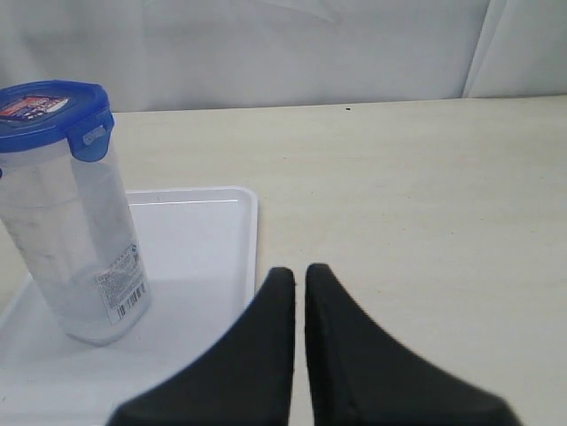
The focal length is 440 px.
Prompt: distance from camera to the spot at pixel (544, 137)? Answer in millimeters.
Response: 559 mm.

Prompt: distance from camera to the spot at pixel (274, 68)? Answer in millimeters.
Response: 644 mm.

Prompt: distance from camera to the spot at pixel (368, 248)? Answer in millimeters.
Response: 402 mm.

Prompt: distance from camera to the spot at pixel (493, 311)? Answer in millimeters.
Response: 338 mm.

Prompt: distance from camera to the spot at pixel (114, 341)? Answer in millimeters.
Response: 329 mm.

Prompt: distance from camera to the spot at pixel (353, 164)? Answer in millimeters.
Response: 525 mm.

